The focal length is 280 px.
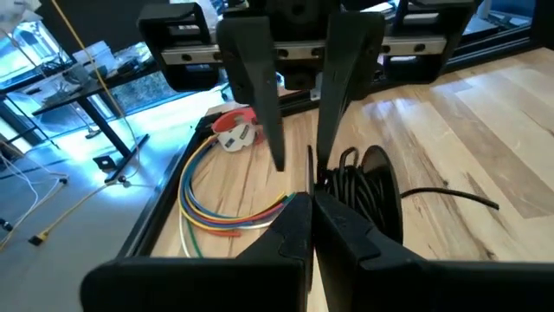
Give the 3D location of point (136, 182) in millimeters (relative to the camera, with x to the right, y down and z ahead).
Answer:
(-1229, 204, 2391)

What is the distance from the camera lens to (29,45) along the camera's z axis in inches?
119.30

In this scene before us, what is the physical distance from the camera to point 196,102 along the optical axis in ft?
11.155

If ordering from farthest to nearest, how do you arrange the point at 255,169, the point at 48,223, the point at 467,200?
the point at 48,223
the point at 255,169
the point at 467,200

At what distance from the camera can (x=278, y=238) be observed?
0.067 meters

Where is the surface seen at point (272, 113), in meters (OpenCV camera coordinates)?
(-0.004, -0.022, 0.136)

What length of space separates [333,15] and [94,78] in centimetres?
251.7

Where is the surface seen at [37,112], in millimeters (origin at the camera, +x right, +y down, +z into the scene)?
(-1828, -351, 2091)

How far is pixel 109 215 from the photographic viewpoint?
2.116 metres

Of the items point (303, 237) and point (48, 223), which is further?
point (48, 223)

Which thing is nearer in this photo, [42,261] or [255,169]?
[255,169]

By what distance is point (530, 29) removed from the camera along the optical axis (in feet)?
1.726

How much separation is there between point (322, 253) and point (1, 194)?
4.364 meters

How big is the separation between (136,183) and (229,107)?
1975mm

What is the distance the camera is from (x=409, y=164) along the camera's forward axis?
403 mm

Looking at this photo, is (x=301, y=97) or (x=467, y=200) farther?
(x=301, y=97)

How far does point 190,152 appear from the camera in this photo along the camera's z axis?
0.631 metres

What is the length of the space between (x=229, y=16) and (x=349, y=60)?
71 mm

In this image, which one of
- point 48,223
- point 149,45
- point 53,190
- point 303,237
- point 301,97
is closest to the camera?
point 303,237

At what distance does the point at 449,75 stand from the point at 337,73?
52.0cm

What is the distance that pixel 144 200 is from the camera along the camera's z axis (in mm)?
2123

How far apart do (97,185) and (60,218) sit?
1.295 ft

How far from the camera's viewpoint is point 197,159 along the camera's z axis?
607 mm
